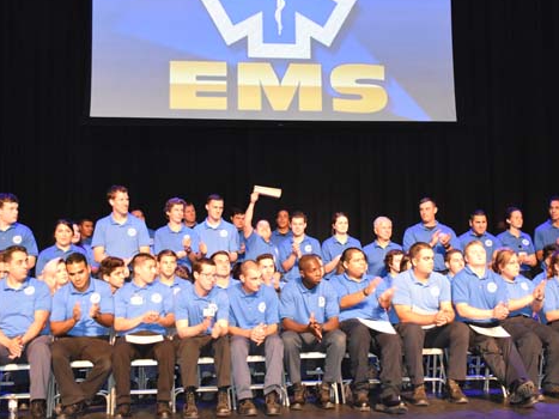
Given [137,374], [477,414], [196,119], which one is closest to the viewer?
[477,414]

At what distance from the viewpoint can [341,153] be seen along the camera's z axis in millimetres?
8861

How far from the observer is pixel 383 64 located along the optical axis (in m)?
8.68

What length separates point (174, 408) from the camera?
5475 millimetres

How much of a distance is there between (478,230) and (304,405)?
2776 mm

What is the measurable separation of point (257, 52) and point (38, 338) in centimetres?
412

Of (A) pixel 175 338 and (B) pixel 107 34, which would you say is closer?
(A) pixel 175 338

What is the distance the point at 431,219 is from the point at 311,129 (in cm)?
178

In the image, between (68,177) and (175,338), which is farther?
(68,177)

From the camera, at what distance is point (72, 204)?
331 inches

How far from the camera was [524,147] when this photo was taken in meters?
9.24

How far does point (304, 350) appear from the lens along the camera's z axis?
5.78 metres

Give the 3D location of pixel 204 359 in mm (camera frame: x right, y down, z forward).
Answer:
(-498, 993, 5545)

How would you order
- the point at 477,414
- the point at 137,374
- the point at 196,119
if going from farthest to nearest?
the point at 196,119, the point at 137,374, the point at 477,414

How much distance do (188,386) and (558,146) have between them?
18.9 ft

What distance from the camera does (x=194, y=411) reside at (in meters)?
5.25

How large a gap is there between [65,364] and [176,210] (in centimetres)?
207

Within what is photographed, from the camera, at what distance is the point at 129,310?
5.67 metres

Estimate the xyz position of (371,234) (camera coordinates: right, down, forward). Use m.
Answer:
(0.99, 0.26, 8.89)

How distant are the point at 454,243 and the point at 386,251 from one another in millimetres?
742

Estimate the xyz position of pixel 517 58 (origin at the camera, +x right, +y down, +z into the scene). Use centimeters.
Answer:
(266, -169, 922)

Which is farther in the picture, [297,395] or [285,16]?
[285,16]

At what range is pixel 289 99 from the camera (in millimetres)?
8434
